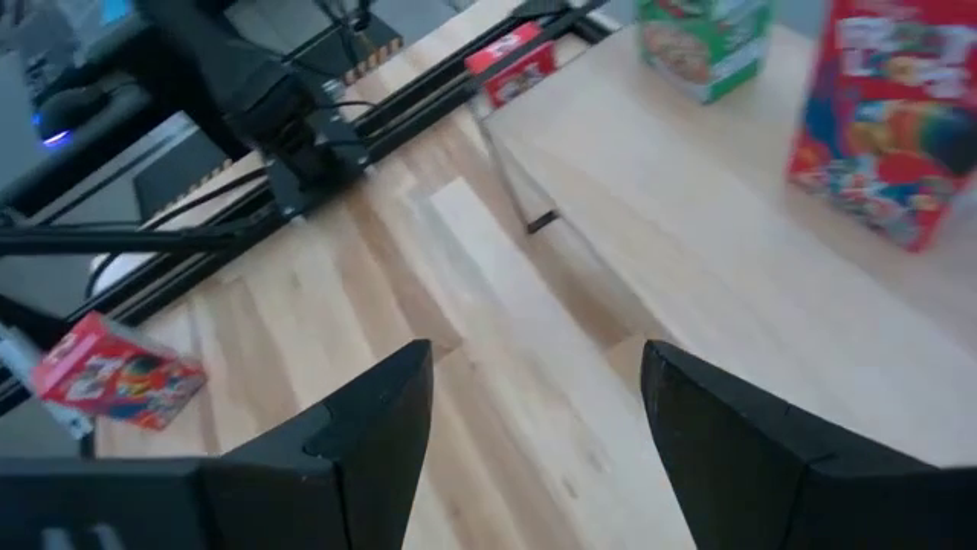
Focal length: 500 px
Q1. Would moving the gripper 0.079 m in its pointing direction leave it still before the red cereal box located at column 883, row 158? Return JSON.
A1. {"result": true}

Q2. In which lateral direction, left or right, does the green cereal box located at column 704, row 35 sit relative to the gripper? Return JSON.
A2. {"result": "right"}

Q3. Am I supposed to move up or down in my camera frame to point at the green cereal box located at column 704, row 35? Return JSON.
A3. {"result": "up"}

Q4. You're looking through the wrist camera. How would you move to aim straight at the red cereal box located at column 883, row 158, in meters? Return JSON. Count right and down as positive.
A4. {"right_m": 0.160, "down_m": -0.030}

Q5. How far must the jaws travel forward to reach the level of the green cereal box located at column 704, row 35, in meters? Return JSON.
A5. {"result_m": 0.213}

